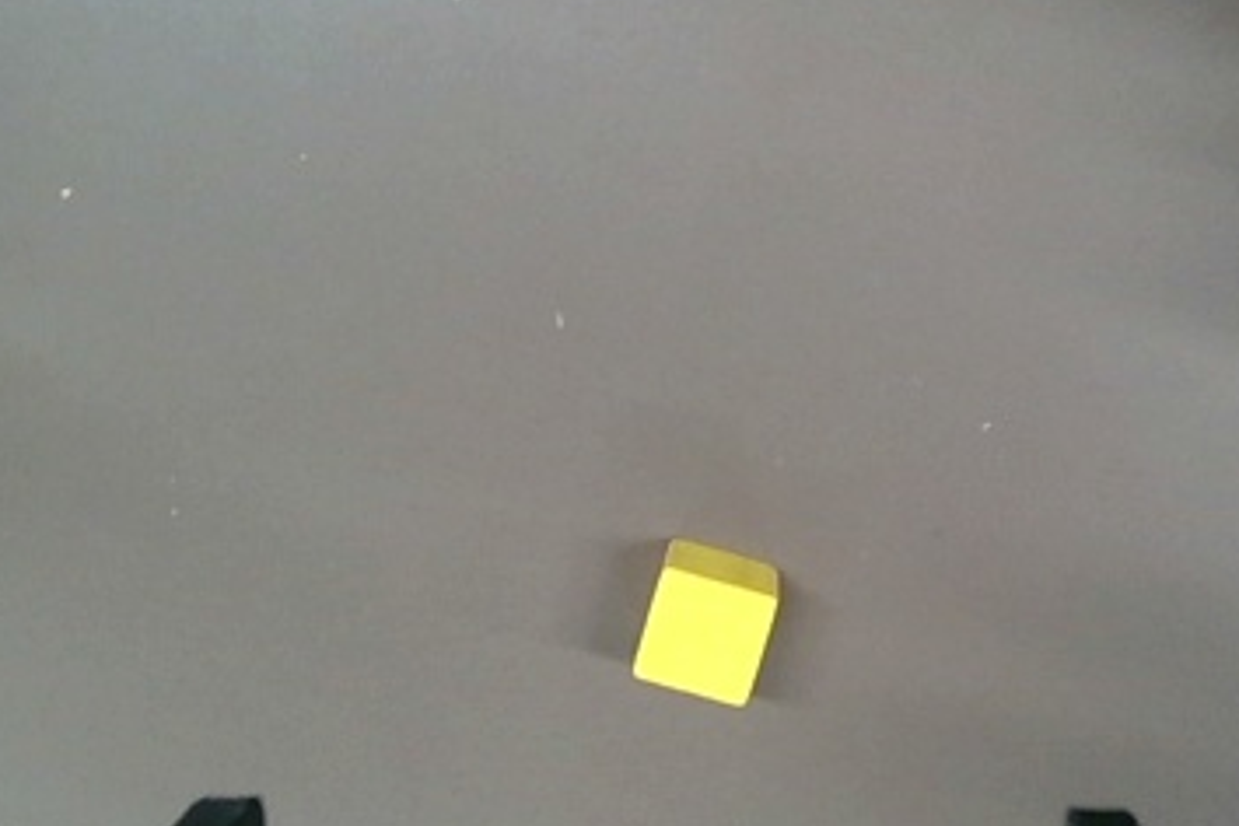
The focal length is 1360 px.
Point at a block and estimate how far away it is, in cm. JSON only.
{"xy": [708, 624], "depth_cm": 56.2}
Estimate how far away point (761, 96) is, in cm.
57.6
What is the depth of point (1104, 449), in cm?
59.4
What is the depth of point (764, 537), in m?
0.603
